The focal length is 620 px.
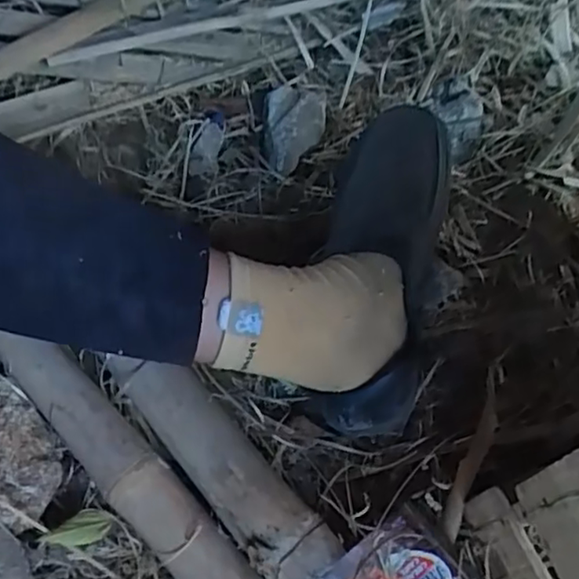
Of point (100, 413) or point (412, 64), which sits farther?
point (412, 64)

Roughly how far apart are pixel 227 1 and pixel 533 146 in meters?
0.346

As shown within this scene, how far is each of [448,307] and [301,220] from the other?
159 mm

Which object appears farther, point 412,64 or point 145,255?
point 412,64

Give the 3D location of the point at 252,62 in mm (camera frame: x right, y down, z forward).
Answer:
(-39, -233, 653)

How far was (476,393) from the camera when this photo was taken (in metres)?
0.522

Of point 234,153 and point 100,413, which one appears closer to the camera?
point 100,413

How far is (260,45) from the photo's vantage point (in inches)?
26.51

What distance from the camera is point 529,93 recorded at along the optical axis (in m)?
0.655

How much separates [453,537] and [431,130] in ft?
1.014

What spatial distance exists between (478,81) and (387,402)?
373mm

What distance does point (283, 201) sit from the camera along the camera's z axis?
1.986 feet

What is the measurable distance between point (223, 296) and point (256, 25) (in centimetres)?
35.9

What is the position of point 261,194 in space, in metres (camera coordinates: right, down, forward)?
(-0.027, -0.090, 0.600)

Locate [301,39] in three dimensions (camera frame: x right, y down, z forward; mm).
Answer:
(12, -267, 685)

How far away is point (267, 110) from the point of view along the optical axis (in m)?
0.642

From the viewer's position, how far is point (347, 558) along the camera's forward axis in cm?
43.0

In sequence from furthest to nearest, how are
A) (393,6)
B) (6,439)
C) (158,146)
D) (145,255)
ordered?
1. (393,6)
2. (158,146)
3. (6,439)
4. (145,255)

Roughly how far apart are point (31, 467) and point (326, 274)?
260 mm

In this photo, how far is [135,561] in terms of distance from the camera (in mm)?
444

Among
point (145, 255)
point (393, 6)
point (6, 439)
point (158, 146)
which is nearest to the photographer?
point (145, 255)

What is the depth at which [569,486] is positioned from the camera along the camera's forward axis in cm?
30.1

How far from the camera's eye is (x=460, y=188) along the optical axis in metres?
0.615
